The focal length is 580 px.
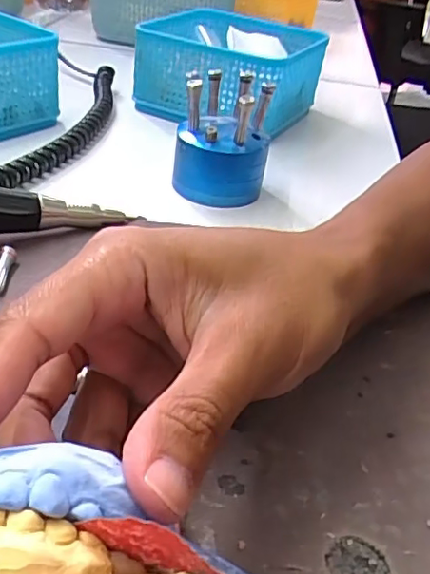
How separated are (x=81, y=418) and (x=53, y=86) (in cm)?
32.8

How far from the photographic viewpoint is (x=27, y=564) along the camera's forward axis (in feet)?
0.34

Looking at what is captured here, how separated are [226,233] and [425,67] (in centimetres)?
219.8

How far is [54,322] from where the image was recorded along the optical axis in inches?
5.71

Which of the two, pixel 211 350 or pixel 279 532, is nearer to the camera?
pixel 211 350

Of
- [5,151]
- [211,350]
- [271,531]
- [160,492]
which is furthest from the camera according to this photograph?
[5,151]

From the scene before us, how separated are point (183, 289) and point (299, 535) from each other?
8.7 centimetres

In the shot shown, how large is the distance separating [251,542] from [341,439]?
0.192ft

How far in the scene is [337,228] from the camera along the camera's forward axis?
8.60 inches

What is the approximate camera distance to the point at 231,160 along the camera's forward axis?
0.35 m

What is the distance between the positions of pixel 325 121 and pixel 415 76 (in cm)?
181.6

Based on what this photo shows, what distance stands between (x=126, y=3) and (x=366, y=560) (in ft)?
2.04

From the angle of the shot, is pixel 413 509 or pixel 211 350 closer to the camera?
pixel 211 350

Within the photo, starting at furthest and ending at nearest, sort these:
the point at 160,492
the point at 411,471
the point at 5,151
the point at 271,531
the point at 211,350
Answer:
the point at 5,151 > the point at 411,471 > the point at 271,531 > the point at 211,350 > the point at 160,492

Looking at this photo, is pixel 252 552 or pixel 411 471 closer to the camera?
pixel 252 552

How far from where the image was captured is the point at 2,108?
1.321ft

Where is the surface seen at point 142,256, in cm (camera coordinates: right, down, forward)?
(-2.1, -0.9, 16.8)

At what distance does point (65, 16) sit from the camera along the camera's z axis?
2.536 ft

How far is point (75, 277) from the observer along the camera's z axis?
0.512ft

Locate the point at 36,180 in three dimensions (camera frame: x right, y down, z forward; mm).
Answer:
(-113, -68, 365)

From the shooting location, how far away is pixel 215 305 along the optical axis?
0.547 ft

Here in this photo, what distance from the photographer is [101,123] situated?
1.445 ft

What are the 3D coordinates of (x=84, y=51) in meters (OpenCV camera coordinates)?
(-0.149, -0.267, 0.663)
